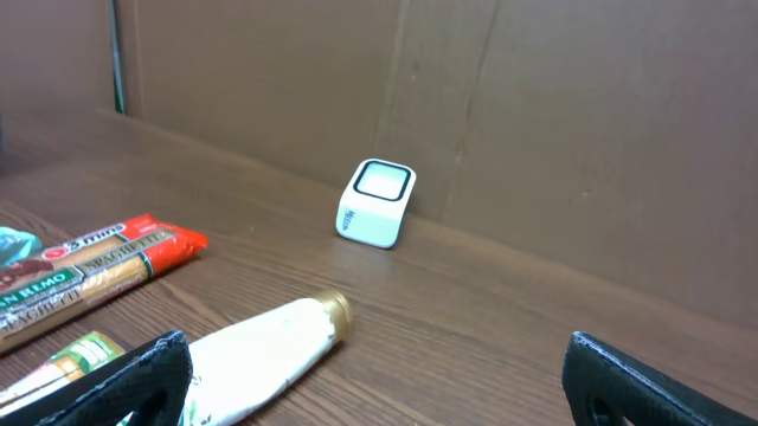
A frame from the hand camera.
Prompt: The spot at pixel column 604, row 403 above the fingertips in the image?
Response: no

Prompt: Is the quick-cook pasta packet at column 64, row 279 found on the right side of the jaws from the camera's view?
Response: no

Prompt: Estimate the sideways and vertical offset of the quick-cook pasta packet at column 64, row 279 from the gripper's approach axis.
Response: 0.266 metres left / 0.116 metres down

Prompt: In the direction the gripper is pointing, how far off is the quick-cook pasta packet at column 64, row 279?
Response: 0.197 metres

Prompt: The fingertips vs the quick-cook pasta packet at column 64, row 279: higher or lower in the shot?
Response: lower

